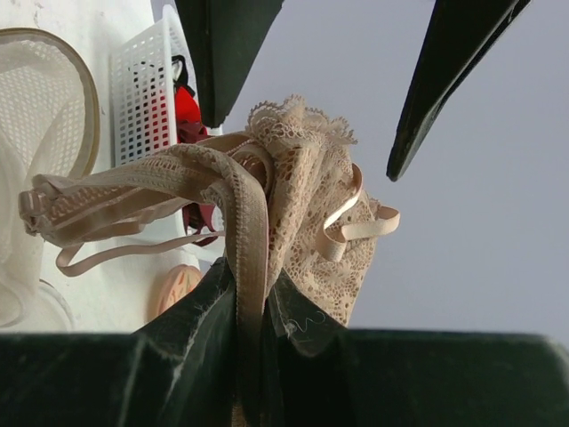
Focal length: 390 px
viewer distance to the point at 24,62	22 cm
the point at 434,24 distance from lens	13 cm
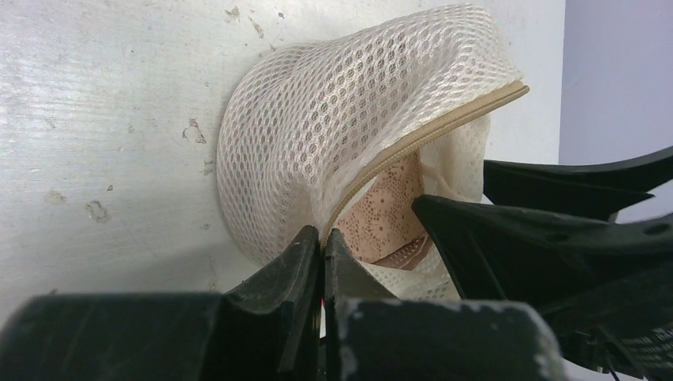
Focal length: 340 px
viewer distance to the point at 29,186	14 cm
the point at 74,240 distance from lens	15 cm
